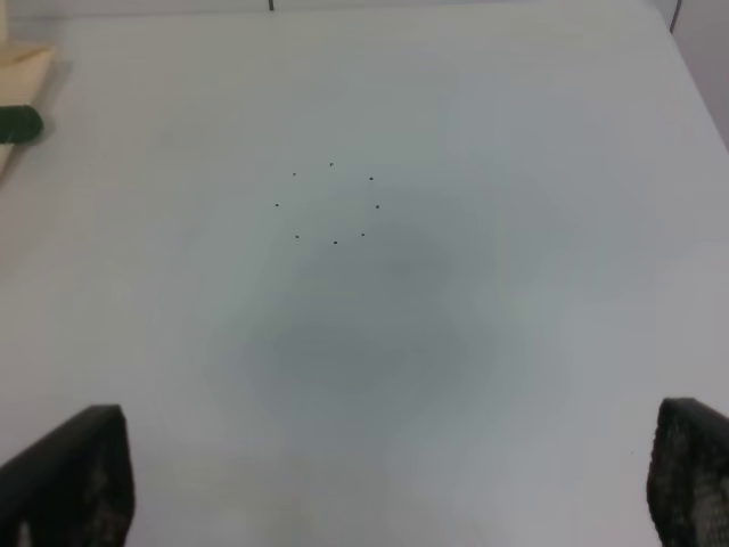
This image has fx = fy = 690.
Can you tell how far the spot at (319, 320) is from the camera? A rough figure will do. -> It's roughly 45 cm from the lens.
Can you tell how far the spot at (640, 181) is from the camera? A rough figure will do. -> It's roughly 53 cm from the lens.
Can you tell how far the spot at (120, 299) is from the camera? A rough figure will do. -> It's roughly 47 cm from the lens.
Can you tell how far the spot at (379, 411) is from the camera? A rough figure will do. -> It's roughly 41 cm from the lens.
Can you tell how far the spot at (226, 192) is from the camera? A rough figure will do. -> It's roughly 54 cm from the lens.
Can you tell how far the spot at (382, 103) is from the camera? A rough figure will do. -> It's roughly 61 cm from the lens.
